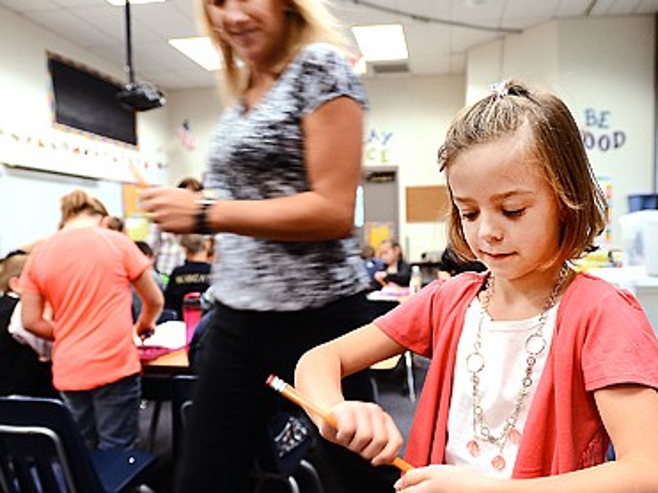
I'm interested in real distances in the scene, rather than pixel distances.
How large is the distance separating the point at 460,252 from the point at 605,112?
5610mm

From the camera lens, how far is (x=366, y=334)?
2.65 feet

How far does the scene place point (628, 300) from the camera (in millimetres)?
646

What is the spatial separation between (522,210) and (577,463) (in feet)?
1.03

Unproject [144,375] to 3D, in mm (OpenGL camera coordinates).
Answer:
(-831, -579, -2295)

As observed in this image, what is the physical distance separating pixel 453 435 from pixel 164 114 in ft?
27.8

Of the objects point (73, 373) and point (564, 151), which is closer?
point (564, 151)

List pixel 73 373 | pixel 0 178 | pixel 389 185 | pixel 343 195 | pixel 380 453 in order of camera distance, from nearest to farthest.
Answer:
pixel 380 453 → pixel 343 195 → pixel 73 373 → pixel 0 178 → pixel 389 185

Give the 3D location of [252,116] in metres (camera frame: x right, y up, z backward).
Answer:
(-0.15, 0.26, -1.02)

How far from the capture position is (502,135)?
0.62m

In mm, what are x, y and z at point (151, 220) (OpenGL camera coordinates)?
(-335, 49, -961)

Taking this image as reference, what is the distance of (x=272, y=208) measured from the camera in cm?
95

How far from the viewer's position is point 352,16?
219 inches

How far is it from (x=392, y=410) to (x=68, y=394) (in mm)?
2084

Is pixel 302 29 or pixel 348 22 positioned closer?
pixel 302 29

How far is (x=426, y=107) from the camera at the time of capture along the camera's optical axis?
788cm

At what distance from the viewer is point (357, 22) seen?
571cm

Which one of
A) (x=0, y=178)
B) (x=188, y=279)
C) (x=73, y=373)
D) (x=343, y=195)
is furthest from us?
(x=0, y=178)

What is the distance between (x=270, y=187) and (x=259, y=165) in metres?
0.05

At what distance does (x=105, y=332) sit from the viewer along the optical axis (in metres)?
2.04

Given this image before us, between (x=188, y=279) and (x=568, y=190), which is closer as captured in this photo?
(x=568, y=190)

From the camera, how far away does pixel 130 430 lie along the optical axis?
7.00 ft

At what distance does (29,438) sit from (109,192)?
223 inches
